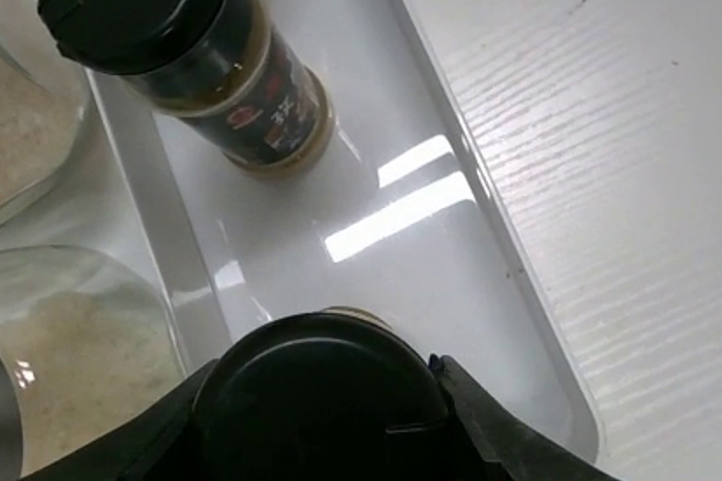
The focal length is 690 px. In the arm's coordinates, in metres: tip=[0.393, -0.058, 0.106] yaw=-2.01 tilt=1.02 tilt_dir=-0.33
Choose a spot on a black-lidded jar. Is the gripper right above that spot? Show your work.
Black-lidded jar: pixel (147, 2)
Going straight down, the gripper lands at: (334, 372)
Gap right in the image: about -0.024 m
Gap up in the image: about 0.066 m
Image right, in the arm's axes = (cos(yaw), sin(yaw)) = (cos(-2.01), sin(-2.01)) = (-0.425, -0.905)
Image up, in the arm's axes = (-sin(yaw), cos(yaw)) = (0.905, -0.425)
Move = gap right * image right + gap up * image up = -0.024 * (-0.425, -0.905) + 0.066 * (0.905, -0.425) = (0.070, -0.006) m
Target = tip + move = (0.393, -0.058) + (0.070, -0.006) = (0.463, -0.064) m
Distance to move = sqrt(0.070^2 + (-0.006)^2) = 0.070 m
Lined up (within 0.02 m)? 0.070 >= 0.02, so no
